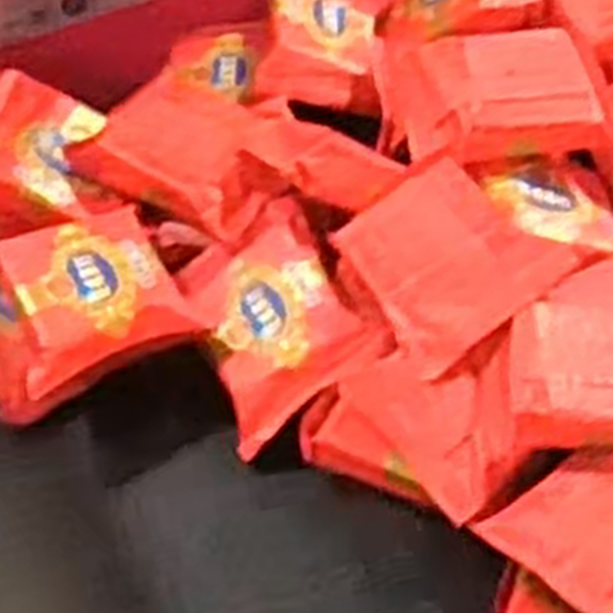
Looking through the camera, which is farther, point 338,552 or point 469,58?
point 469,58

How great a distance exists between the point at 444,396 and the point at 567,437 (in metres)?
0.050

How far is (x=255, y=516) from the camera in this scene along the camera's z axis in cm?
48.4

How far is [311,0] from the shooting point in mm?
615

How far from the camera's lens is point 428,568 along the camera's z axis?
1.514ft

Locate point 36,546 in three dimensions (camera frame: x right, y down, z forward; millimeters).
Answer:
(-101, 90, 490)

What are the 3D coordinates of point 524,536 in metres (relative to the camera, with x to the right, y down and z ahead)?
(0.070, 0.075, 0.412)

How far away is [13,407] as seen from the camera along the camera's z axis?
1.649 ft

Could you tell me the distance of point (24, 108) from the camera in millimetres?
574

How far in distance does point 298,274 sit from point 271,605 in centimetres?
12.6

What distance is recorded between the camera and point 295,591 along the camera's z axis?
470 mm

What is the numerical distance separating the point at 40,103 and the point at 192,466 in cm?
18.6

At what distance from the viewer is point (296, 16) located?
1.990ft

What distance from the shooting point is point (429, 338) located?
45.7 centimetres

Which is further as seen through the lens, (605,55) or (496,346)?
(605,55)

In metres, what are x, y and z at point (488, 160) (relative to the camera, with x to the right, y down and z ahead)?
(0.074, -0.059, 0.516)

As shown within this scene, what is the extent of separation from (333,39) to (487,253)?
19.1 centimetres

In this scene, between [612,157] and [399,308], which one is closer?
[399,308]

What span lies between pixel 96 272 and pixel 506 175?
0.168m

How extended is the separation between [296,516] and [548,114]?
0.625 feet

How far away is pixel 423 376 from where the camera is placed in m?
0.457
